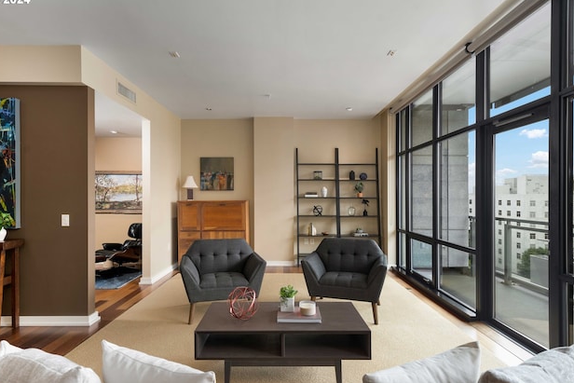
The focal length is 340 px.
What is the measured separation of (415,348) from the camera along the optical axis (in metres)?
3.13

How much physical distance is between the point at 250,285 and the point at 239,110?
3678mm

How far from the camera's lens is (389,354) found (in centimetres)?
302

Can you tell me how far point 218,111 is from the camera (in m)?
6.58

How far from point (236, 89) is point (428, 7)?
3.00 meters

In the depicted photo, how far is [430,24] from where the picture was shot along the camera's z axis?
3.28m

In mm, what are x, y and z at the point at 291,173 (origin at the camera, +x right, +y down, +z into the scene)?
(85, -362, 7023)

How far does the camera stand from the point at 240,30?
132 inches

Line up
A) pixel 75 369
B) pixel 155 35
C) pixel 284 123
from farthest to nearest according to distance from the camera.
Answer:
1. pixel 284 123
2. pixel 155 35
3. pixel 75 369

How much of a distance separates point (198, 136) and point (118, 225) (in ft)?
9.39

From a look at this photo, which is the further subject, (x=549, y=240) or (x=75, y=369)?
(x=549, y=240)

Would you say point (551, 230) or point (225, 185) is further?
point (225, 185)

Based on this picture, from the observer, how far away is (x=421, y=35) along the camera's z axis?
11.5 ft

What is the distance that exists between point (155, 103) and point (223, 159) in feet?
6.11

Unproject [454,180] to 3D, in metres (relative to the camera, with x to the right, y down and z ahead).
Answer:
(2.15, -0.14, 4.44)

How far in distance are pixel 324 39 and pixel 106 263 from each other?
5435mm

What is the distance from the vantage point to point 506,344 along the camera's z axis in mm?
3195

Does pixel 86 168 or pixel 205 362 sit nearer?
pixel 205 362

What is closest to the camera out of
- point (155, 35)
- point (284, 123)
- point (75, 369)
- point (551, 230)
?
point (75, 369)

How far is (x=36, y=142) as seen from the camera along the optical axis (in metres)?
3.82

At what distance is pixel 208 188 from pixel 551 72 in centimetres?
597

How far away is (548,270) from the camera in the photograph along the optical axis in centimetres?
286

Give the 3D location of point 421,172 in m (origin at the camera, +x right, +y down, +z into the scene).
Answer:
(2.17, -0.30, 5.58)
